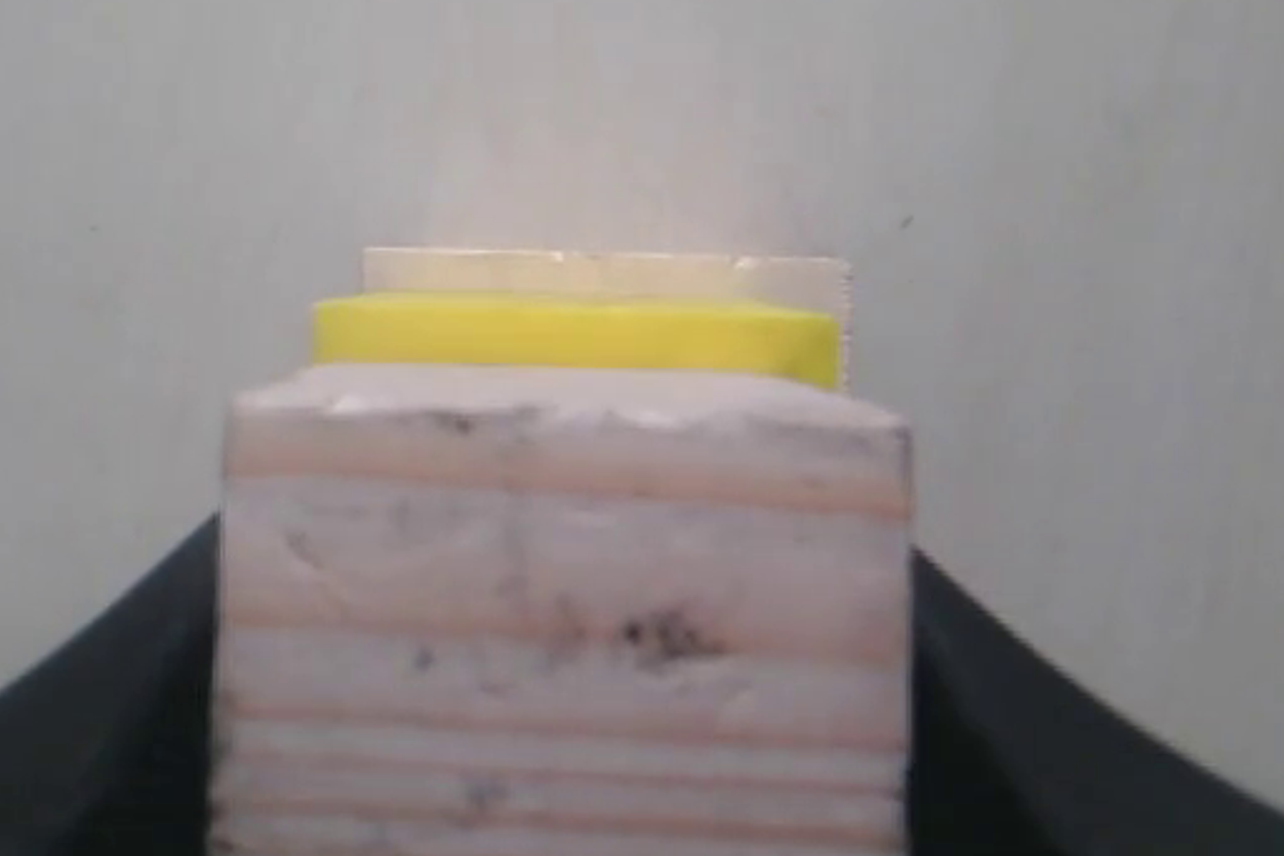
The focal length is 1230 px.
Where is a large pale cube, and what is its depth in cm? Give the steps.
Location: (566, 624)
Edge pixels: (219, 643), (907, 650)
Size in pixels = sqrt((907 - 219)^2 + (650 - 643)^2) = 688 px
Physical size ≈ 4.7 cm
Distance = focal length * physical size / size in pixels = 1230 * 4.7 / 688 = 8.4 cm
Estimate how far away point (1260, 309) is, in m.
0.276
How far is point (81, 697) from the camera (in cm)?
8.0
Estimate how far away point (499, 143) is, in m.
0.278
